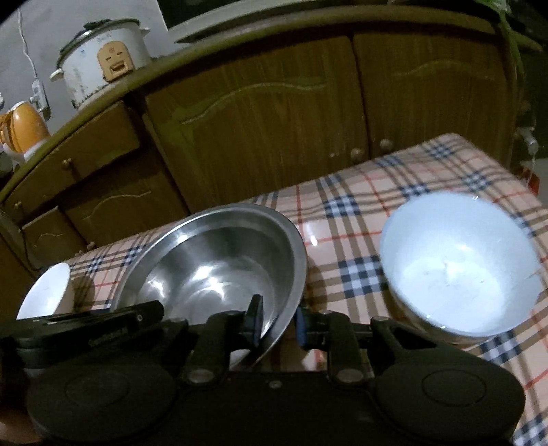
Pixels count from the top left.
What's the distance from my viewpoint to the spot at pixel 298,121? Approx. 0.397m
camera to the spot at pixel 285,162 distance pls Approx. 0.446m
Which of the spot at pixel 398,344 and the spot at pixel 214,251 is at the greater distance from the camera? The spot at pixel 214,251
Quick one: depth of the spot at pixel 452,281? Approx. 0.173m
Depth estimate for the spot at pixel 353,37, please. Approx. 0.293m
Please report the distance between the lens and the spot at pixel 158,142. Approx. 0.423m
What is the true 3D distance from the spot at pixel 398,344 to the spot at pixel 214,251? Approx. 0.180m
